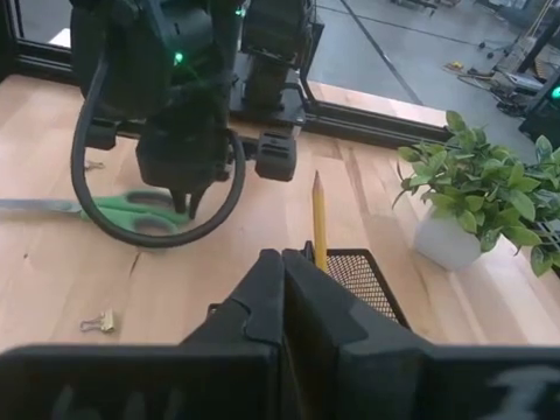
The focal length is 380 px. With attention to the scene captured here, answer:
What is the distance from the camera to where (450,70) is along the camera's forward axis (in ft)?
12.97

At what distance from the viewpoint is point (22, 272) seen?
0.28 metres

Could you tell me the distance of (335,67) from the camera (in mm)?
3179

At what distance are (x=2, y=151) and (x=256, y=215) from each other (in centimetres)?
27.6

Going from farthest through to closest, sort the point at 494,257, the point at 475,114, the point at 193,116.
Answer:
the point at 475,114
the point at 494,257
the point at 193,116

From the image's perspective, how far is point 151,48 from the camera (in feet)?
0.62

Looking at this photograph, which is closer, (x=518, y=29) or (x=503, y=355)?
(x=503, y=355)

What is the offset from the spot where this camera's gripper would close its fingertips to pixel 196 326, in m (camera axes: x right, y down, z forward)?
(-0.067, 0.073, 0.184)

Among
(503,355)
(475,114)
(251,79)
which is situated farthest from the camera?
(475,114)

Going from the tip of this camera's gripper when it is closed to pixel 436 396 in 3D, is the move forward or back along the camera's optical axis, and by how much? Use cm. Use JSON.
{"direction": "back", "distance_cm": 7.2}

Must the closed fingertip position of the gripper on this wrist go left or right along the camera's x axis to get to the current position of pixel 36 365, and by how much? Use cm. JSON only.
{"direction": "left", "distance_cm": 2.3}

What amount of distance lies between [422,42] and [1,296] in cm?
480.4

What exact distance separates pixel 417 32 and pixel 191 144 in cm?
497.7

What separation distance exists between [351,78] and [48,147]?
296.5cm

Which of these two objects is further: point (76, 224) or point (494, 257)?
point (494, 257)

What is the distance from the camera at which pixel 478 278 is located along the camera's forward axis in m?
0.43

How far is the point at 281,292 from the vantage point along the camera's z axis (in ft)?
0.27

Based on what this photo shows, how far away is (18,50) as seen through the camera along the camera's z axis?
47.8 centimetres

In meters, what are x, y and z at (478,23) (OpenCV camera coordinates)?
(2.274, -2.139, 4.515)

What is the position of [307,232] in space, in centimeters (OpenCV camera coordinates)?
(2.8, 2.4, 41.0)

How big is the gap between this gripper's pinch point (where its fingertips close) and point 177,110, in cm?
18.7

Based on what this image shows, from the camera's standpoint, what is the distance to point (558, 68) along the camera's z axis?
10.635 ft

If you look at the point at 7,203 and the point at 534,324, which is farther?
the point at 534,324

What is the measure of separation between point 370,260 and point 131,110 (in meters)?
0.18

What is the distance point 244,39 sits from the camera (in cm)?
47.8

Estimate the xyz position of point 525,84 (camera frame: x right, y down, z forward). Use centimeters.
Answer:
(228.0, -117.1, 370.5)

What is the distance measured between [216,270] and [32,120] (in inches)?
11.60
